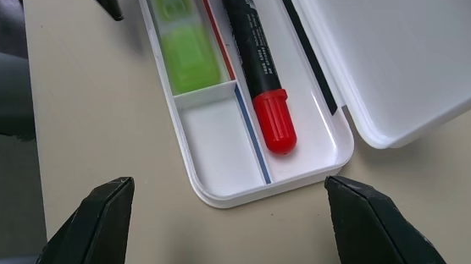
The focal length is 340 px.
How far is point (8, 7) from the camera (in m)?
1.163
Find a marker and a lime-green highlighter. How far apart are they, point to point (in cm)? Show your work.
Marker: at (268, 96), depth ≈ 17.7 cm
Lime-green highlighter: at (191, 62), depth ≈ 18.7 cm
Difference in the image plane ≈ 4.7 cm
Depth difference = 18.7 - 17.7 = 1.0 cm
Distance = √(difference in the image plane² + depth difference²) = √(4.7² + 1.0²) = 4.8 cm
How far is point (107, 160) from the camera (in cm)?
18.5
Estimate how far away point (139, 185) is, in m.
0.181
